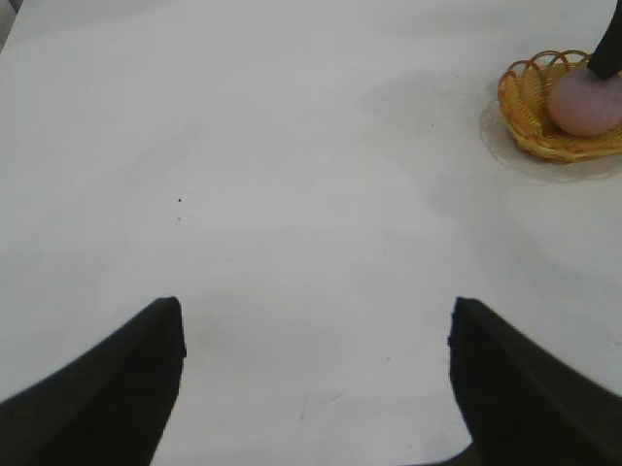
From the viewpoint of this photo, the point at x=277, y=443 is 0.321 m away.
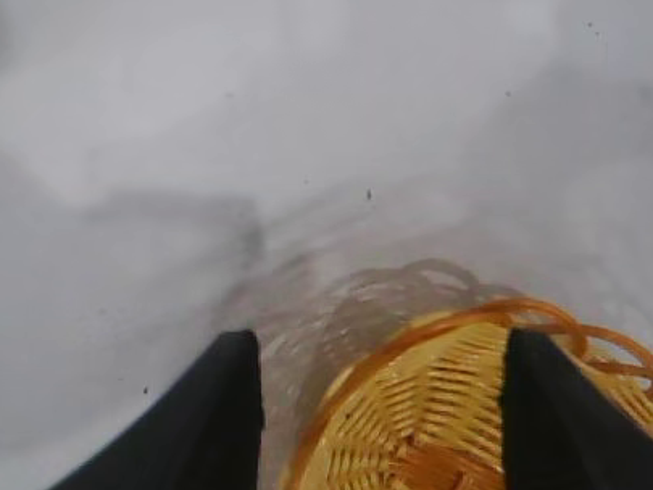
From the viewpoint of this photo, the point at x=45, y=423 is 0.236 m away.
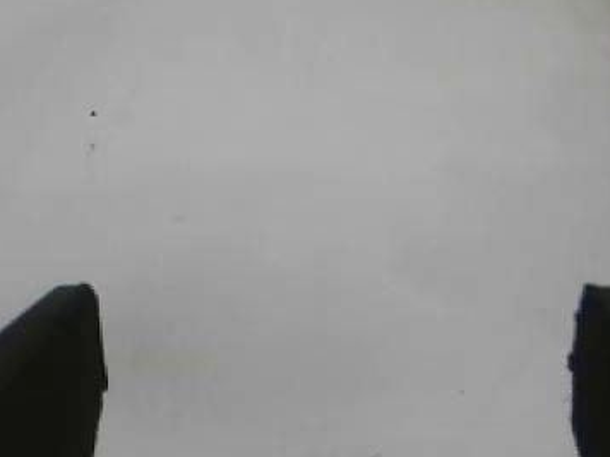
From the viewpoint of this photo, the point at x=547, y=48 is 0.444 m away.
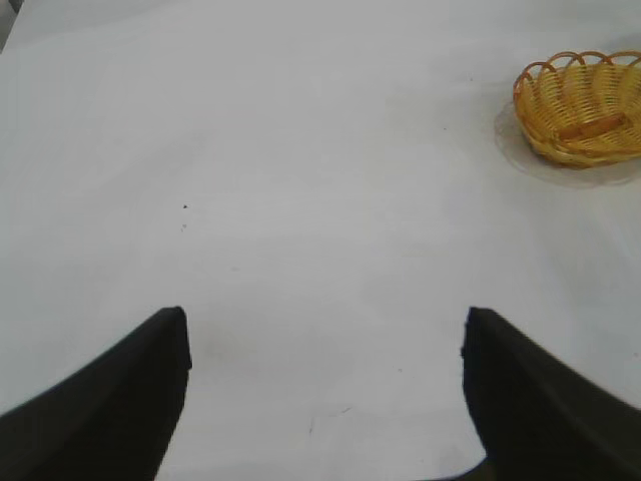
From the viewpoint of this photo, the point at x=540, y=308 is 0.377 m away.
